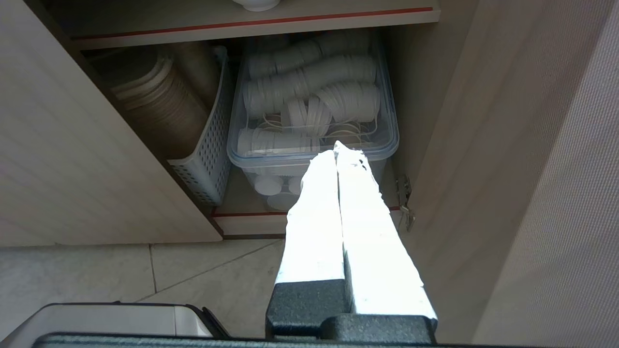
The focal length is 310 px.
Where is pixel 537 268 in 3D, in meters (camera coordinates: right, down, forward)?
(0.175, 0.073, 0.237)

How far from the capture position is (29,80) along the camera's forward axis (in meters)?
0.322

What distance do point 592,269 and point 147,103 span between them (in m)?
0.591

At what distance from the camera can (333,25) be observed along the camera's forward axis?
40.1 centimetres

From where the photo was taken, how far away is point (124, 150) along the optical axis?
42.4 centimetres

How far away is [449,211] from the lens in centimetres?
39.6

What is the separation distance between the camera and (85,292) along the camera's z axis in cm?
72.5

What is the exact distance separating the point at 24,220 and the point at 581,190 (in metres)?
0.858

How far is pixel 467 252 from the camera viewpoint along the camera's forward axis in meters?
0.355

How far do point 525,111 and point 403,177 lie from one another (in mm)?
388

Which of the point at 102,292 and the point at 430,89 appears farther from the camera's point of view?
the point at 102,292

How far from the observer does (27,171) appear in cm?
46.7

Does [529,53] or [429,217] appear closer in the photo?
[529,53]

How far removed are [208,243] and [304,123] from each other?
40.4 cm

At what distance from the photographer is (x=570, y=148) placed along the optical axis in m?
0.190

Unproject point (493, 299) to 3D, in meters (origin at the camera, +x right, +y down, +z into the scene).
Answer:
(0.184, 0.128, 0.313)

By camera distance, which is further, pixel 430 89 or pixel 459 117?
pixel 430 89
